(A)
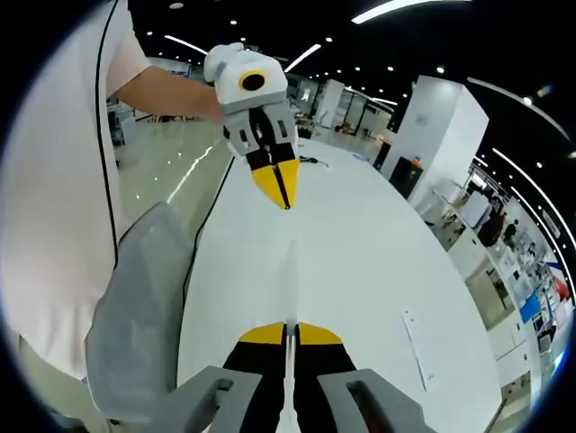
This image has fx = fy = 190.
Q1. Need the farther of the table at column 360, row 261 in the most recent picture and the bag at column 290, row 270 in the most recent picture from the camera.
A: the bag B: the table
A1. B: the table

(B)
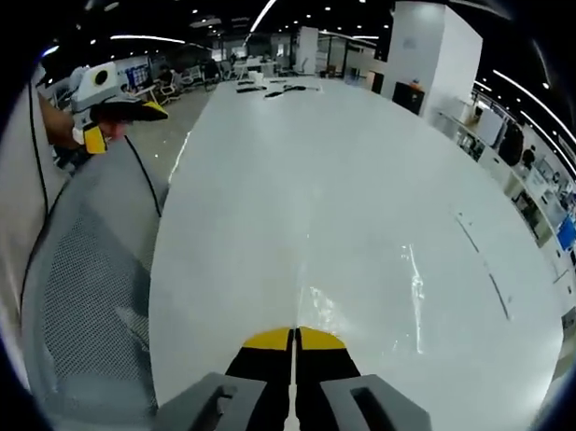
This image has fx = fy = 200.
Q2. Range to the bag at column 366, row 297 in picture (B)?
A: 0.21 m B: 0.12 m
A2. A: 0.21 m

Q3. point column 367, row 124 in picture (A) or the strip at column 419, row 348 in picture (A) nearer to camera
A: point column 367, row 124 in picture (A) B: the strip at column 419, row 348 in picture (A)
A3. B: the strip at column 419, row 348 in picture (A)

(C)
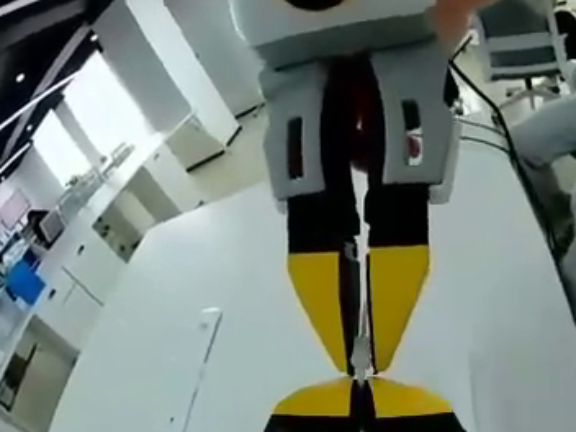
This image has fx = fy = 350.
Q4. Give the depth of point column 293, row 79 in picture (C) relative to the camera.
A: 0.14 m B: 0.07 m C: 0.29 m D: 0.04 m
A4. A: 0.14 m

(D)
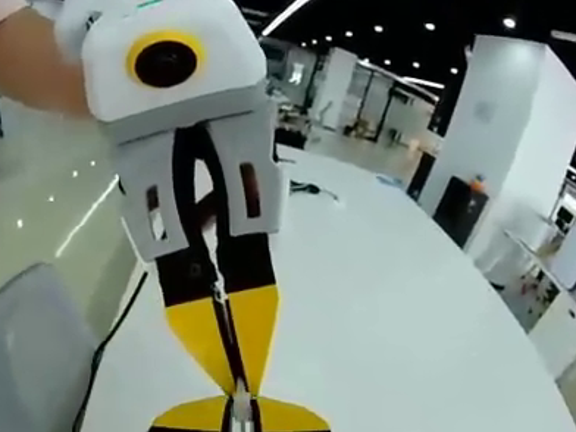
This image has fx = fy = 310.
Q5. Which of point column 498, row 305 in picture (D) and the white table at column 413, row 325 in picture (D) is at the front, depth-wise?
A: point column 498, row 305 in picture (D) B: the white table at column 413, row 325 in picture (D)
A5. B: the white table at column 413, row 325 in picture (D)

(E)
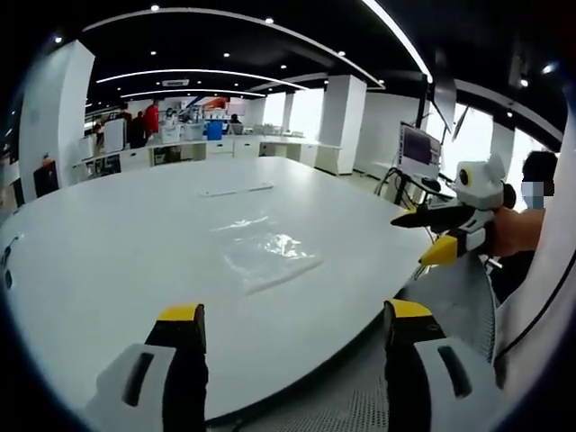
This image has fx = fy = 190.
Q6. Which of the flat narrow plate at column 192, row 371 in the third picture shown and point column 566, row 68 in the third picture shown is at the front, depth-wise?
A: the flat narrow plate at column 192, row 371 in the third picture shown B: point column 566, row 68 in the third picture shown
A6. A: the flat narrow plate at column 192, row 371 in the third picture shown

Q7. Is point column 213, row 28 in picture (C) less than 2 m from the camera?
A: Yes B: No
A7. B: No

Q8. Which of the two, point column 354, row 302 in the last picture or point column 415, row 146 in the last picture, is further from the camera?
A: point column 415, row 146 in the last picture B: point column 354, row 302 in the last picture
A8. A: point column 415, row 146 in the last picture

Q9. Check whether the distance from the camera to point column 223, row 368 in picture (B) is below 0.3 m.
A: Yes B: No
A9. A: Yes

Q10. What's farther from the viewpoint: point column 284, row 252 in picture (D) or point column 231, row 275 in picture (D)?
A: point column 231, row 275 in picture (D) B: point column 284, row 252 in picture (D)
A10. B: point column 284, row 252 in picture (D)

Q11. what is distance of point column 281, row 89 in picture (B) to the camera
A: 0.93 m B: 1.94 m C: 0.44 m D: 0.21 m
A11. A: 0.93 m

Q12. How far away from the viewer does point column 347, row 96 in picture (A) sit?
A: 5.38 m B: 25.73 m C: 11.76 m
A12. A: 5.38 m

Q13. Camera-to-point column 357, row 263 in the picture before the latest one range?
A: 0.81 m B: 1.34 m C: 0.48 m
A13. A: 0.81 m

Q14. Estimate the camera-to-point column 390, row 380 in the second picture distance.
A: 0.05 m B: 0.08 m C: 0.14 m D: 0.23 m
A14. C: 0.14 m

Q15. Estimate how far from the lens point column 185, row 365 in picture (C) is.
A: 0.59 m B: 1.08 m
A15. A: 0.59 m

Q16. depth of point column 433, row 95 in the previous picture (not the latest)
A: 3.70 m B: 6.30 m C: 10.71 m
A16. B: 6.30 m

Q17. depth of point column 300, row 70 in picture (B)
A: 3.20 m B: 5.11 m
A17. B: 5.11 m

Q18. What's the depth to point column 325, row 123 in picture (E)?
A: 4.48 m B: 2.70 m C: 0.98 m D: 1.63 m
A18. A: 4.48 m

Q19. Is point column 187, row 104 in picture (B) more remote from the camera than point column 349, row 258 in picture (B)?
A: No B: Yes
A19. B: Yes

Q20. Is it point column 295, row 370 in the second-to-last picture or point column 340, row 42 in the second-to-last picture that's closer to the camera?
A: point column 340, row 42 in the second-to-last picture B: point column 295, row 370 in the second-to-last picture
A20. B: point column 295, row 370 in the second-to-last picture

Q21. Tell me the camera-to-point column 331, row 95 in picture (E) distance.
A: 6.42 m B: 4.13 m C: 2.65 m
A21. B: 4.13 m

